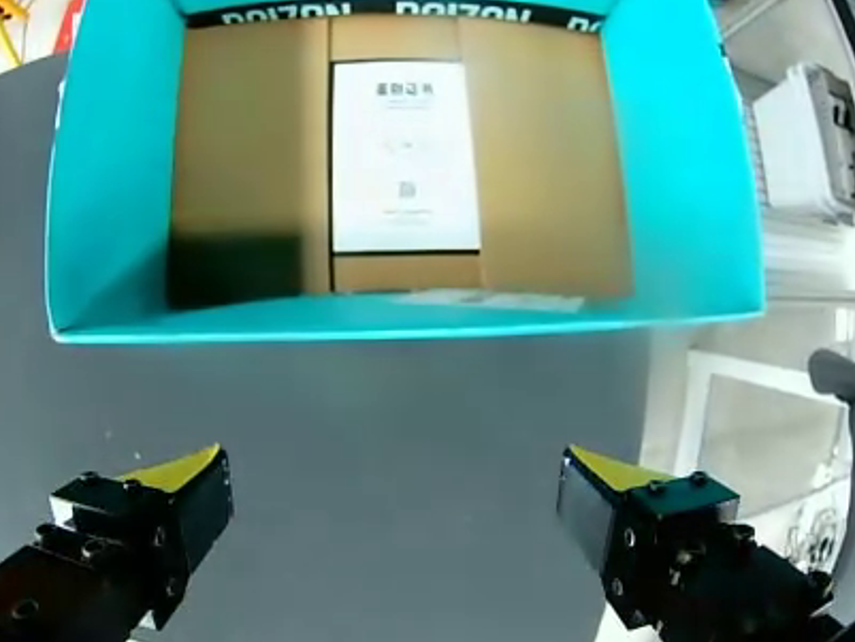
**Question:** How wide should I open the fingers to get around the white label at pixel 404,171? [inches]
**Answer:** 4.4 in

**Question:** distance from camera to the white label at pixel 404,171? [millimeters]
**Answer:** 346 mm

